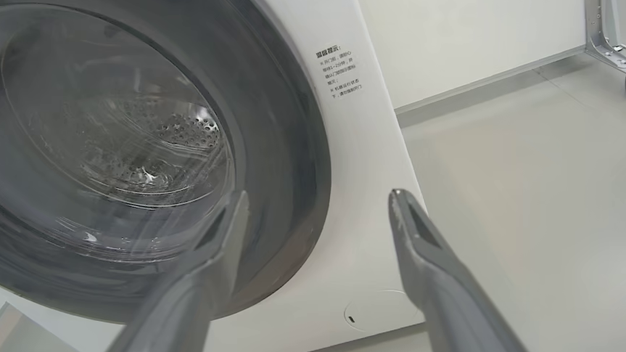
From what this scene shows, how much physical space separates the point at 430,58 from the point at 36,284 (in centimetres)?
95.2

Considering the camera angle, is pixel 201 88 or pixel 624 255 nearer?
pixel 201 88

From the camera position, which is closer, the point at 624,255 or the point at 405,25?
the point at 624,255

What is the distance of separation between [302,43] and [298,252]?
232 mm

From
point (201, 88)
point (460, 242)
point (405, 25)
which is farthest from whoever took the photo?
point (405, 25)

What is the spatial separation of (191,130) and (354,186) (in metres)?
0.204

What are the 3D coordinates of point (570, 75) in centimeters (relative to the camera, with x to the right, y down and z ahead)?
(73.8, -29.1, 98.5)

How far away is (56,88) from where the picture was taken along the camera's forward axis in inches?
15.69

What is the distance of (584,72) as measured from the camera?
3.163 ft

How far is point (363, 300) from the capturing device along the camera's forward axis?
530 millimetres

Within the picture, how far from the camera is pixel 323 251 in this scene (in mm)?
471

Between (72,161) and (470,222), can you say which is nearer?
(72,161)

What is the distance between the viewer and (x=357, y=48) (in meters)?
0.339

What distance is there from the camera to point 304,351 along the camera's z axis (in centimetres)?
60.7

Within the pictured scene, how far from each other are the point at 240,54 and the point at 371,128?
0.151m

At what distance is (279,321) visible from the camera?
1.824 feet

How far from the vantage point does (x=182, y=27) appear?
31.1 cm

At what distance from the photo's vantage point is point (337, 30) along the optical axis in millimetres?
329

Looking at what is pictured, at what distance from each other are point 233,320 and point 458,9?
87.0 centimetres

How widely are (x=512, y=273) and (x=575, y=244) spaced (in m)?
0.119

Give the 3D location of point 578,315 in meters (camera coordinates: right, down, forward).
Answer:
(0.398, 0.208, 0.497)

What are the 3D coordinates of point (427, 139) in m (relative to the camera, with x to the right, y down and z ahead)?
(0.340, -0.109, 1.045)

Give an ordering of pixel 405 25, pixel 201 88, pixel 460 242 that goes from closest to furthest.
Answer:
pixel 201 88 → pixel 460 242 → pixel 405 25
